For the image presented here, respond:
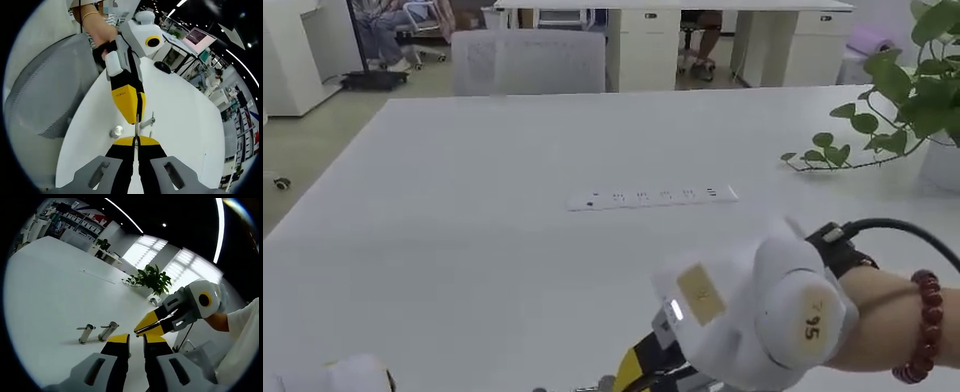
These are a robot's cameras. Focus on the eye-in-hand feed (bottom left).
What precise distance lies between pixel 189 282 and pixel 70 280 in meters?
2.648

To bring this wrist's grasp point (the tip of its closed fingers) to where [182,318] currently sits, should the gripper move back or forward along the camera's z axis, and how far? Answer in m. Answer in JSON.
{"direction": "forward", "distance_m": 0.031}

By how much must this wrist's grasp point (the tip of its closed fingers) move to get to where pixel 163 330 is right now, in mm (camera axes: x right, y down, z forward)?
(46, 3, 23)

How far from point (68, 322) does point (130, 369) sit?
0.196 metres

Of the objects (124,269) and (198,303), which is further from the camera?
(124,269)

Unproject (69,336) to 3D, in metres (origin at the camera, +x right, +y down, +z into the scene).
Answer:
(-0.143, 0.087, 0.129)

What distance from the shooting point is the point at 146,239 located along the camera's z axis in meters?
3.476

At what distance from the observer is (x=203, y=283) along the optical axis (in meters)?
0.109

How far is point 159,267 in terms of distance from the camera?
8.935ft

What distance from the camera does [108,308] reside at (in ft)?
1.066

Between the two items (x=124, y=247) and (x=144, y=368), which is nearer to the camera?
(x=144, y=368)

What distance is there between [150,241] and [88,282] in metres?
3.920

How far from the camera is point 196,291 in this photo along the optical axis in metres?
0.123

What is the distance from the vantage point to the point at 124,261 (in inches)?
150.67

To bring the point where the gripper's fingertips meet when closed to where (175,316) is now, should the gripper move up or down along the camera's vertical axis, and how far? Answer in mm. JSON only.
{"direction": "up", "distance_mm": 19}

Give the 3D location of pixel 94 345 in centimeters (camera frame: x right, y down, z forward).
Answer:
(-9.6, 11.6, 16.0)

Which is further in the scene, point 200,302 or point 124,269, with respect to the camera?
point 124,269

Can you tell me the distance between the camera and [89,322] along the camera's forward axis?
20.4 centimetres

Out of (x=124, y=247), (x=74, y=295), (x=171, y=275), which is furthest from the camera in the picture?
(x=124, y=247)

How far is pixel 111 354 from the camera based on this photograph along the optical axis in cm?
6.0

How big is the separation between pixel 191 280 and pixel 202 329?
4.708 feet

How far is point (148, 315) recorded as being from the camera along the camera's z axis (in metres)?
0.145

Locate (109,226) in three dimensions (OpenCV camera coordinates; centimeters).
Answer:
(-153.7, -419.9, 365.2)

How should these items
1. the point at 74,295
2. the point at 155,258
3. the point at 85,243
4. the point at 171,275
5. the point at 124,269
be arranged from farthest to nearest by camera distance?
the point at 124,269 > the point at 155,258 > the point at 171,275 > the point at 85,243 > the point at 74,295

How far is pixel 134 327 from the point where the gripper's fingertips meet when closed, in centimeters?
23.2

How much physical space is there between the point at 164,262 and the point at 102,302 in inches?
113.08

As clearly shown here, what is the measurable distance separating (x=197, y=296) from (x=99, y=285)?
425 mm
